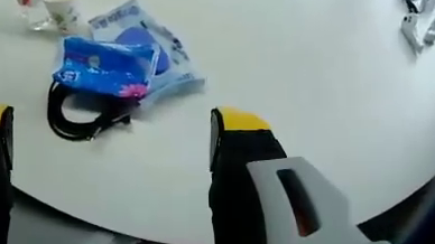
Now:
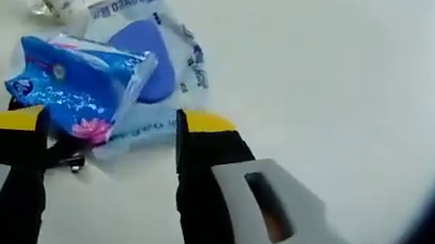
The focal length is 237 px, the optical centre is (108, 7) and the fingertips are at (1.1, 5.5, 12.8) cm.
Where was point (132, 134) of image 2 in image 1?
[158, 90]
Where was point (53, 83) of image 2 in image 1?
[91, 69]
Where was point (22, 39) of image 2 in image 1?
[65, 40]
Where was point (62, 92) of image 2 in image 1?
[101, 73]
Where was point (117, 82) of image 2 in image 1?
[143, 59]
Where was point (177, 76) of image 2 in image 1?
[169, 57]
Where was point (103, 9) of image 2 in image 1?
[101, 21]
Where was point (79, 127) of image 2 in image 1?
[124, 90]
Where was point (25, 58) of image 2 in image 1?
[64, 55]
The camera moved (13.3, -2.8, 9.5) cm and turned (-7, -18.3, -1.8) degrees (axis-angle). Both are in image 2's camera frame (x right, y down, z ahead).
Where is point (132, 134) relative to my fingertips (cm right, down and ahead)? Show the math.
Same point in image 1: (158, 90)
Lens distortion: noticeable, but triangulation still works here
With the camera's turn undone = (158, 90) rotated by (7, 18.3, 1.8) degrees = (240, 70)
Disparity in x = 240 - 132 = 108 px
Pixels from centre = 240 - 108 = 132 px
Depth = (focal length * move right - pixels from centre * move ahead) / disparity = (237 * 13.3 - 132 * 9.5) / 108 = (3152.1 - 1254) / 108 = 1898.1 / 108 = 17.6 cm
Right of the camera ~ 2.0 cm
Down from the camera ~ 10.6 cm
Offset = (right, down, depth) - fingertips = (2.0, 10.6, 17.6) - (1.1, 5.5, 12.8) = (0.9, 5.1, 4.8) cm
If I closed now, would that point be between the fingertips? no
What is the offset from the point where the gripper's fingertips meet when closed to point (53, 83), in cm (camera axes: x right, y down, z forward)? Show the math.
Same point in image 1: (91, 69)
Lens distortion: small
With the camera's turn undone = (91, 69) rotated by (7, 18.3, 1.8) degrees = (166, 41)
Disparity in x = 166 - 53 = 113 px
Pixels from centre = 166 - 108 = 58 px
Depth = (focal length * move right - pixels from centre * move ahead) / disparity = (237 * 13.3 - 58 * 9.5) / 113 = (3152.1 - 551) / 113 = 2601.1 / 113 = 23.0 cm
Right of the camera ~ -5.7 cm
Down from the camera ~ 7.8 cm
Offset = (right, down, depth) - fingertips = (-5.7, 7.8, 23.0) - (1.1, 5.5, 12.8) = (-6.8, 2.3, 10.2) cm
If I closed now, would that point be between the fingertips? no
